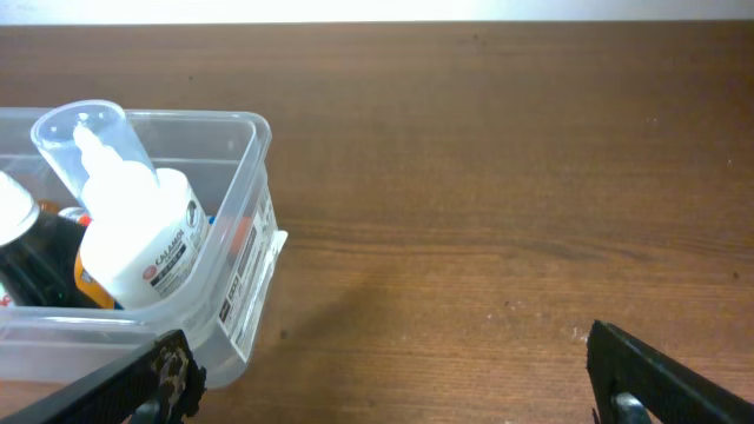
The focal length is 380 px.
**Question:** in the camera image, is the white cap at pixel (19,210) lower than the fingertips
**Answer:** No.

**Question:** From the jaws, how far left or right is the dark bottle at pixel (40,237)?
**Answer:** That's 15.4 centimetres left.

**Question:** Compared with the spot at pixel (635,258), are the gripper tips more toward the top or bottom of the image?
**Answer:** The gripper tips are closer to the bottom edge than the spot at pixel (635,258).

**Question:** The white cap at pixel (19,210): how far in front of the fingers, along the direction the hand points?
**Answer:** Around 8.0 centimetres forward.

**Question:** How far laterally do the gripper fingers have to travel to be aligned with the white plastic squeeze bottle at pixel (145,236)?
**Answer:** 9.5 centimetres left, roughly.

